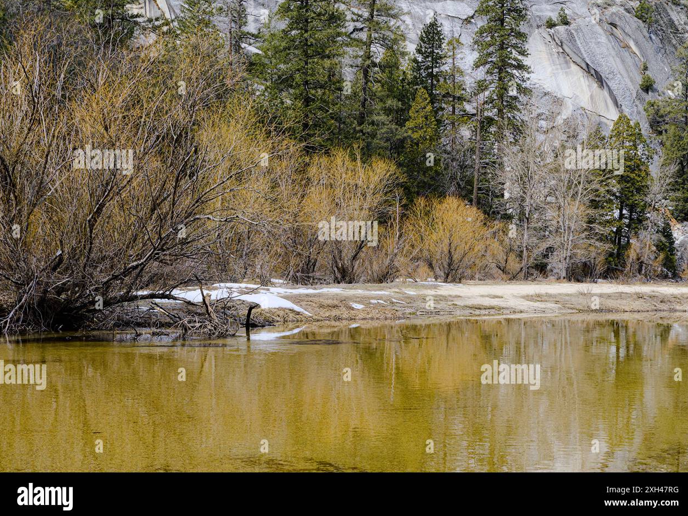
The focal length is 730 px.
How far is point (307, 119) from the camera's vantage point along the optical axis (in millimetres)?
39659

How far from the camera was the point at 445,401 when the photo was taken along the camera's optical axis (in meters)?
9.14

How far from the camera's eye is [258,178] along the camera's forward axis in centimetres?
2214

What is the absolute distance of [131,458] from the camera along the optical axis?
6539mm

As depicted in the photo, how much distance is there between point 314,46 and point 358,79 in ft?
21.2

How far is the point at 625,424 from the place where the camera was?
798cm

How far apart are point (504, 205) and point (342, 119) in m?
12.4

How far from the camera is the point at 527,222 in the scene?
42.3 m

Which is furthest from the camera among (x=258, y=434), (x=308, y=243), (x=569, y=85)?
(x=569, y=85)

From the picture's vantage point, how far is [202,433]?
738 cm

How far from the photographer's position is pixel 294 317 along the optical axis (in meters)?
18.2

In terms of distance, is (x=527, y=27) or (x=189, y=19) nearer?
(x=189, y=19)

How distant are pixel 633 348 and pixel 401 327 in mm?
5429

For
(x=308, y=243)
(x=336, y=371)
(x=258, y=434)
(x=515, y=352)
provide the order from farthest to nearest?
(x=308, y=243) → (x=515, y=352) → (x=336, y=371) → (x=258, y=434)

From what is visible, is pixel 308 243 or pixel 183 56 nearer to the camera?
pixel 183 56

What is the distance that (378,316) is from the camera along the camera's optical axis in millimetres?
19732

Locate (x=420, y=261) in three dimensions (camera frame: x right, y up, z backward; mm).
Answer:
(3350, -132, -31874)

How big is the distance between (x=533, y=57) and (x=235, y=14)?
26509mm

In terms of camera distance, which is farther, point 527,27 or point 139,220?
point 527,27

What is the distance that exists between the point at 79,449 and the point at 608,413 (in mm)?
5768

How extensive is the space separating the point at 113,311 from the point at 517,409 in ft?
31.7

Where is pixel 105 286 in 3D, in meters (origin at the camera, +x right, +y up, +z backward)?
(-4.80, -0.57, -14.74)
